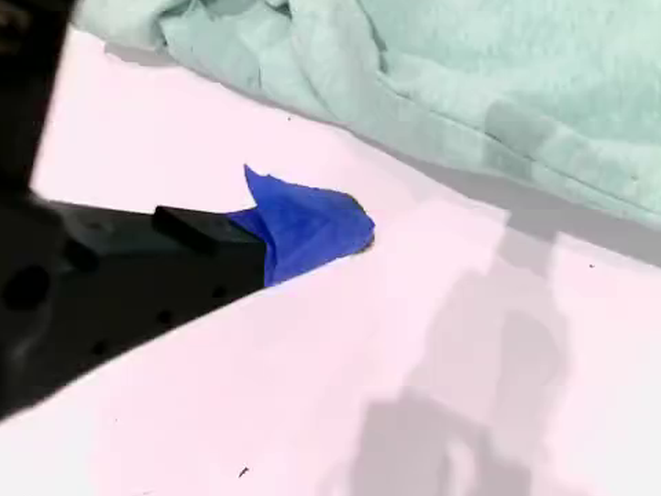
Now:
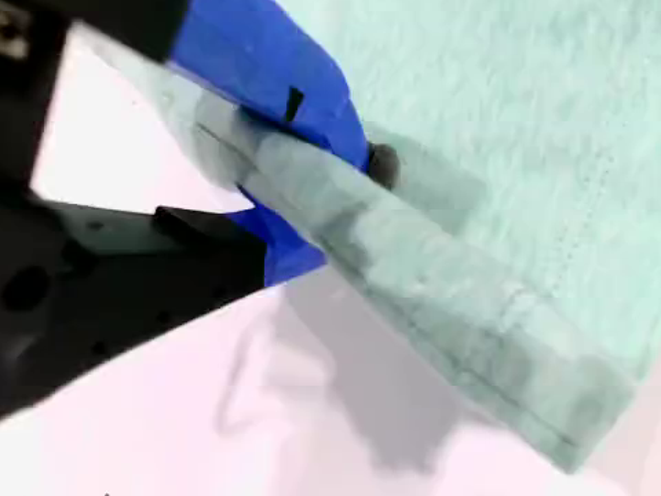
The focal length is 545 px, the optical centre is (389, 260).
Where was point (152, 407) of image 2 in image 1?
[284, 410]
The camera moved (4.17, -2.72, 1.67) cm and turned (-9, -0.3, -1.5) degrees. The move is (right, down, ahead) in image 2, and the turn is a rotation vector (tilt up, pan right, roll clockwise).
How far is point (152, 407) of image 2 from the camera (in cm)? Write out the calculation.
Same point in image 1: (284, 410)
Lens distortion: small
With the camera's turn undone = (284, 410) rotated by (9, 0.3, 1.5) degrees = (287, 318)
Parallax in x = 287 - 152 = 135 px
Pixels from centre = 287 - 389 = -102 px
Depth = (focal length * move right - pixels from centre * move ahead) / parallax = (545 * 4.17 - (-102) * 1.67) / 135 = (2272.65 - (-170.34)) / 135 = 2442.99 / 135 = 18.1 cm
